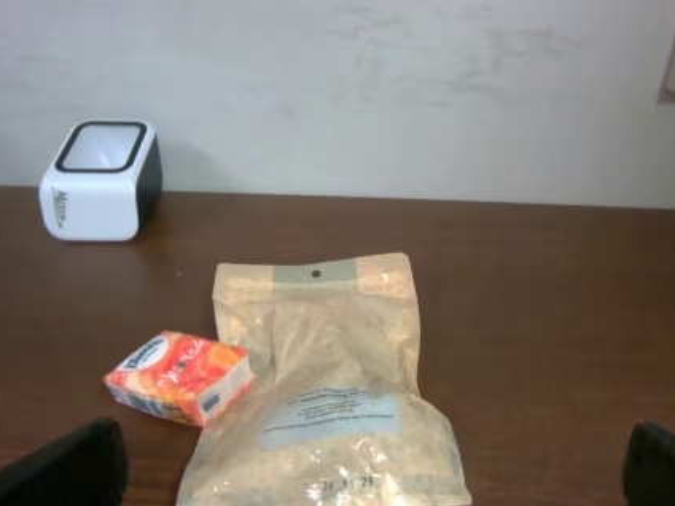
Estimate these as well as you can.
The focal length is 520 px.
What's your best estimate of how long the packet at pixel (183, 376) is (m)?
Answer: 0.076 m
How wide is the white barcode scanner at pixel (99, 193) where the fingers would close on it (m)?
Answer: 0.117 m
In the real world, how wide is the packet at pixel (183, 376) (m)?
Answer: 0.051 m
